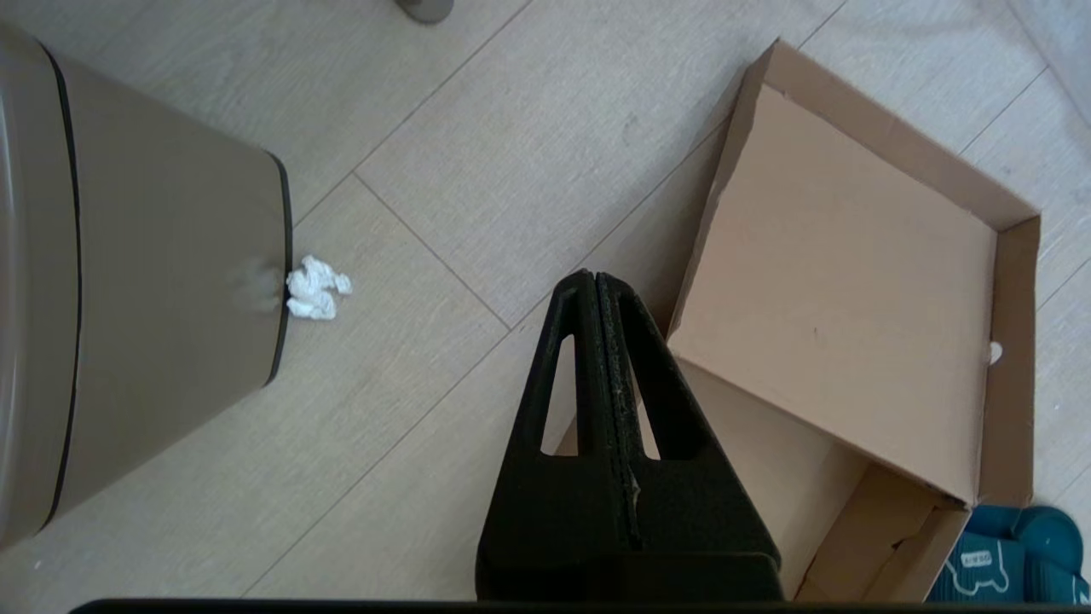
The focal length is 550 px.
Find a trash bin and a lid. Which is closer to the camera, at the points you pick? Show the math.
Trash bin: pixel (146, 216), depth ≈ 28.0 cm
Lid: pixel (39, 267), depth ≈ 21.1 cm
Compare the depths: 21.1 < 28.0
Closer: lid
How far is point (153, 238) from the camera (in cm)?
28.8
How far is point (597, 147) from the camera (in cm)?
54.3
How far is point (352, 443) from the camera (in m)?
0.544
